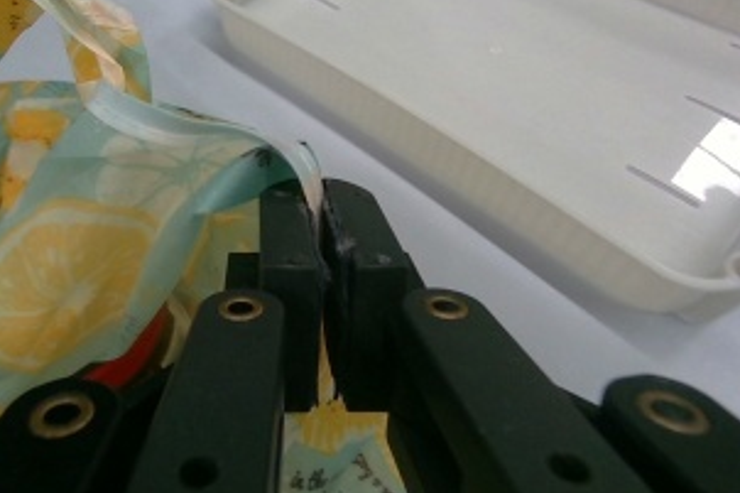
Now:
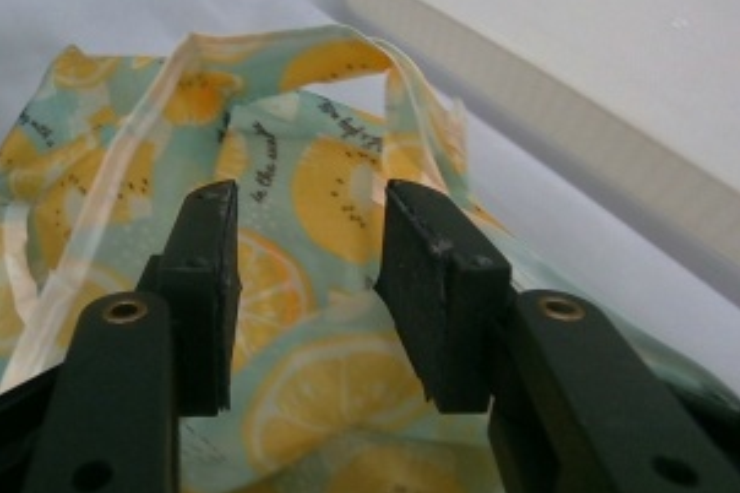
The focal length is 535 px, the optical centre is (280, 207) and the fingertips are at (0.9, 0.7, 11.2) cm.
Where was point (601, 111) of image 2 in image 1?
[432, 129]
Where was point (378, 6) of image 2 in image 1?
[251, 43]
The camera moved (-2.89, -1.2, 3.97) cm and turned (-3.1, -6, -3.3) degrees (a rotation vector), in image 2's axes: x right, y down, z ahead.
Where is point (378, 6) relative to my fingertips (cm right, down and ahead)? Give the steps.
Same point in image 1: (251, 43)
Lens distortion: small
With the camera's turn undone = (251, 43) rotated by (3.1, 6, 3.3) degrees = (318, 11)
Shift in x = 318 − 378 = -60 px
Pixels from centre = 318 − 280 = 38 px
Depth = (focal length × move right − pixels from centre × move ahead) / shift = (535 × (-2.89) − 38 × 3.97) / (-60) = (-1546.15 − 150.86) / (-60) = -1697.01 / (-60) = 28.3 cm
Right of the camera = (x − centre x) × depth / focal length = (378 − 280) × 28.3 / 535 = 5.2 cm
Down from the camera = (y − centre y) × depth / focal length = (6 − 207) × 28.3 / 535 = -10.6 cm
From the fingertips = (right, down, depth) − fingertips = (5.2, -10.6, 28.3) − (0.9, 0.7, 11.2) = (4.3, -11.3, 17.1) cm
Between the fingers? no
